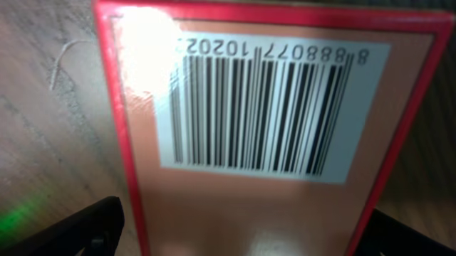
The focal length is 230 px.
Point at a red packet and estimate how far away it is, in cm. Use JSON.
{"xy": [266, 92], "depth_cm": 4.1}
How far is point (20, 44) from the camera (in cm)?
8.3
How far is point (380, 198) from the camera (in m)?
0.101
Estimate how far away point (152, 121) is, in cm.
4.5
